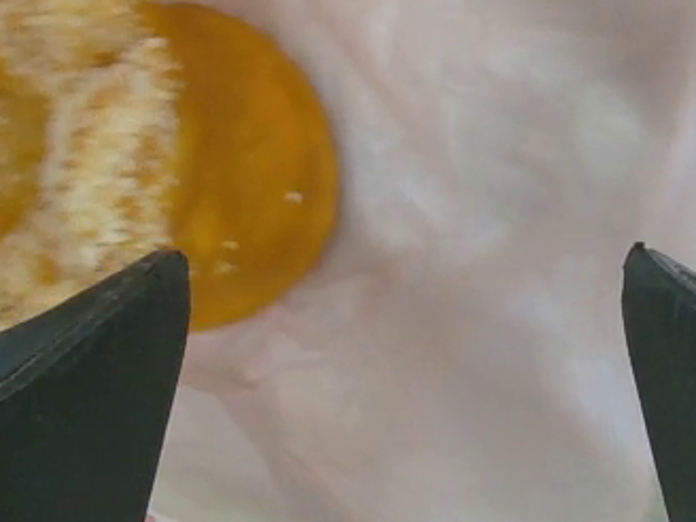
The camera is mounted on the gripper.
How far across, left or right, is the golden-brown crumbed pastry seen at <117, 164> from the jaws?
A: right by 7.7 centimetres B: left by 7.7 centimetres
B
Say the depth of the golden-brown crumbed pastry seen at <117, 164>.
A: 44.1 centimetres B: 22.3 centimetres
B
